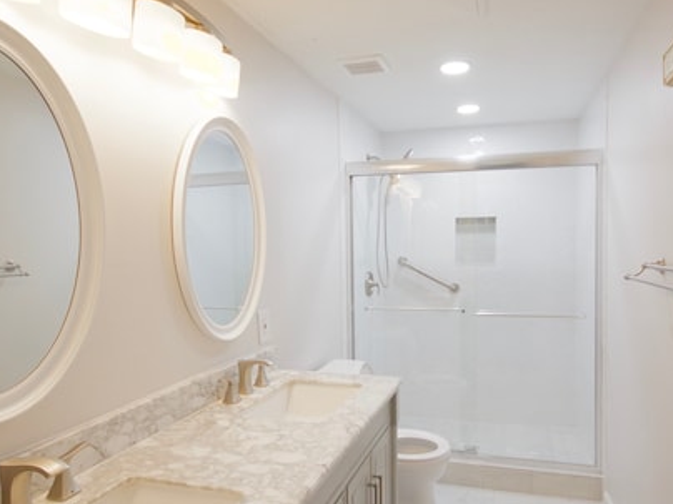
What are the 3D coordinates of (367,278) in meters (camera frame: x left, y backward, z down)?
(-0.22, -3.32, 0.19)

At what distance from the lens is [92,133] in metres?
1.30

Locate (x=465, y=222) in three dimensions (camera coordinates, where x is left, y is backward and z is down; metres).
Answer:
(-0.89, -3.25, -0.20)

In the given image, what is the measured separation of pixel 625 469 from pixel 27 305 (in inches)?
96.6

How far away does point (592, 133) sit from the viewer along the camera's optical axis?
296 centimetres

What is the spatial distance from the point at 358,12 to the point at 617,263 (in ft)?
5.69

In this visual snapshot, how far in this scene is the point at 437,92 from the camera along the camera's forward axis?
2.86 m

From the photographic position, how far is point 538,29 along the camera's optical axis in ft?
6.60

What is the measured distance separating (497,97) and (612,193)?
95 centimetres

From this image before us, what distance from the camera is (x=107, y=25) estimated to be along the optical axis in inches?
48.3

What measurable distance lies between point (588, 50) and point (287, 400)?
209cm

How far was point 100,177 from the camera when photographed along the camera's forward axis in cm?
130

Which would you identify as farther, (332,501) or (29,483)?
(332,501)

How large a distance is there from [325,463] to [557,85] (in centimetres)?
252

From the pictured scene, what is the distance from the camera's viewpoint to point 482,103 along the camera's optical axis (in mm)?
3123

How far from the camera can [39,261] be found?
1.18 meters

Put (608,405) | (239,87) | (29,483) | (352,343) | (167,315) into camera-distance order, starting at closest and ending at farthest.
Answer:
1. (29,483)
2. (167,315)
3. (239,87)
4. (608,405)
5. (352,343)

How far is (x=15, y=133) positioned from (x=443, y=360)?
2.78 m

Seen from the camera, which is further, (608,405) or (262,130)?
(608,405)

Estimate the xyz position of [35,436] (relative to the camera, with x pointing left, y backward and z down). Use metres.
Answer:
(0.66, -1.12, 0.41)

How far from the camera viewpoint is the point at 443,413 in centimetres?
326

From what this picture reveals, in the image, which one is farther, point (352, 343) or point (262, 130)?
point (352, 343)

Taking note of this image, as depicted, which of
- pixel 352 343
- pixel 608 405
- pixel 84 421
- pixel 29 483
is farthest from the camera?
pixel 352 343
